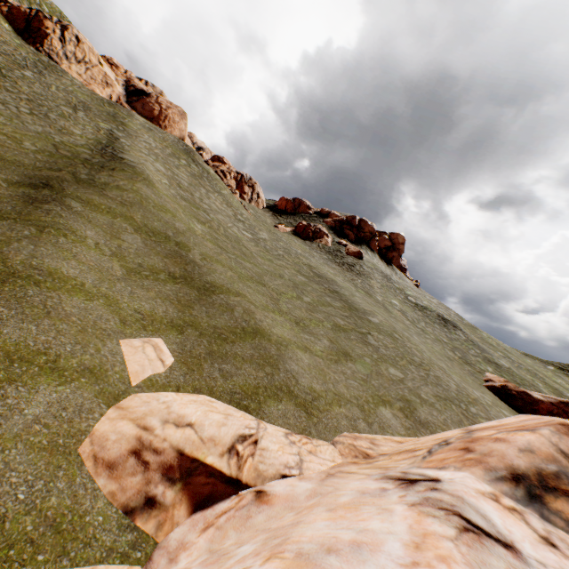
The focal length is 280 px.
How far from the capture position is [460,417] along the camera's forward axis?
15.5m

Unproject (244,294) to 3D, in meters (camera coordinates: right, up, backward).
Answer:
(-2.19, -0.55, -15.41)

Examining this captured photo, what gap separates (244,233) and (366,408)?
21.7m

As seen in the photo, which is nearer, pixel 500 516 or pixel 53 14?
pixel 500 516

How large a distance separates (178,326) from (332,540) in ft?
29.1

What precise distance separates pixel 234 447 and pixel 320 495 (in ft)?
7.77

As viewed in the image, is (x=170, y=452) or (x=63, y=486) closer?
(x=63, y=486)

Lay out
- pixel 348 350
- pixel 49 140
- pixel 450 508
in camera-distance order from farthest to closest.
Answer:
1. pixel 49 140
2. pixel 348 350
3. pixel 450 508

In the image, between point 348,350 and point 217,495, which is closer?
point 217,495

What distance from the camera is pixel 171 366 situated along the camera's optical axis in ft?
29.2

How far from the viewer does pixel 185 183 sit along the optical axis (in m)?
28.1

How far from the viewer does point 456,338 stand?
35.2 m

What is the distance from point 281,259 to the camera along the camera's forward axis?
28.5 meters

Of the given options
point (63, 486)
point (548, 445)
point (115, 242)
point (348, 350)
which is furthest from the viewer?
point (348, 350)

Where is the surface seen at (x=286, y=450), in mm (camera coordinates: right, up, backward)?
(57, -4275, -7336)

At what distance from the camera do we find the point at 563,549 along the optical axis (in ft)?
11.5

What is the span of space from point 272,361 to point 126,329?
5336mm

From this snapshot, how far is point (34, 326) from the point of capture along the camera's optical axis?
22.5 ft

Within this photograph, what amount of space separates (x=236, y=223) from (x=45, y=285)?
2371 cm

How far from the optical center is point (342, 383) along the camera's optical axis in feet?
42.6

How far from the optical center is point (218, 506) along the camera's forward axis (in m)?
5.65

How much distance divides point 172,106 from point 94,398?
5247 cm

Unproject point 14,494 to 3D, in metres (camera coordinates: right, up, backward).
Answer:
(-4.27, -3.33, -4.50)
